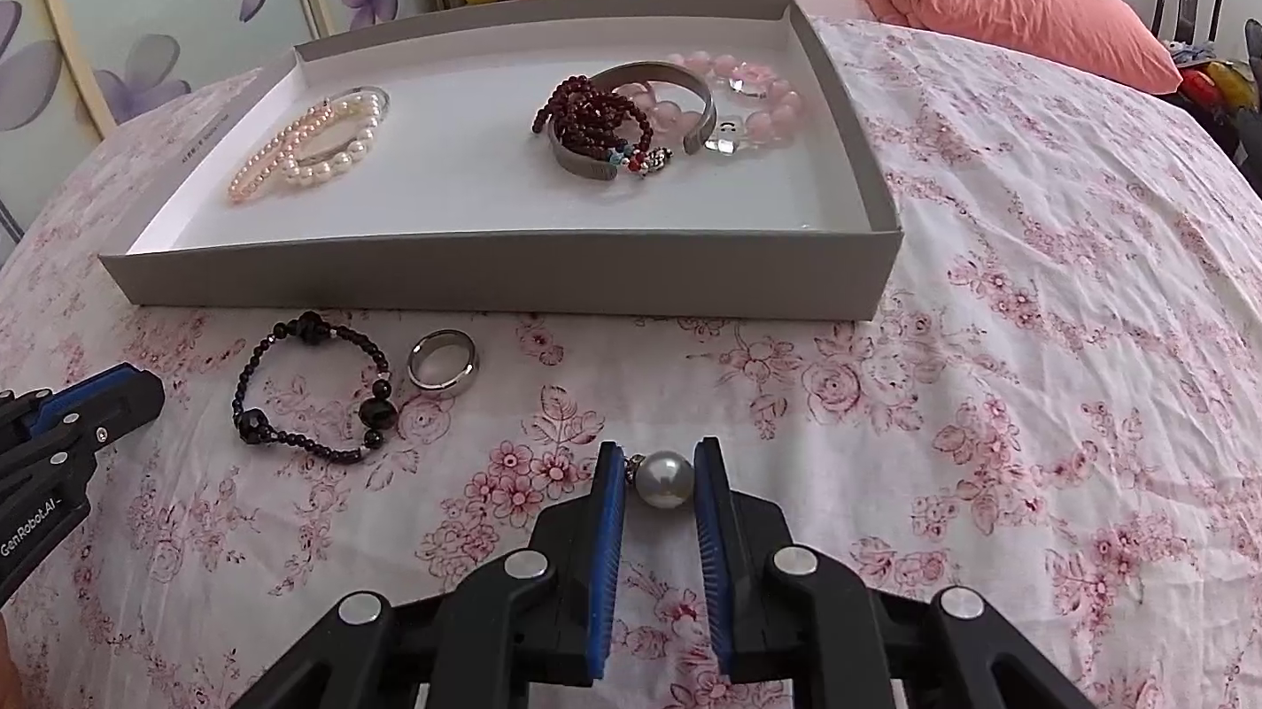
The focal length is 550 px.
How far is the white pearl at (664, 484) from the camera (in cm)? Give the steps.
Actual size ≈ 1.4 cm
Edge pixels: (664, 450), (664, 509)
Size in the image = 509 - 450 = 59 px
Distance = focal length · actual size / size in the image = 550 · 1.4 / 59 = 13.1 cm
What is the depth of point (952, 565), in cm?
10.8
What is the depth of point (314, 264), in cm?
14.5
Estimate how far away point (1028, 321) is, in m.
0.15
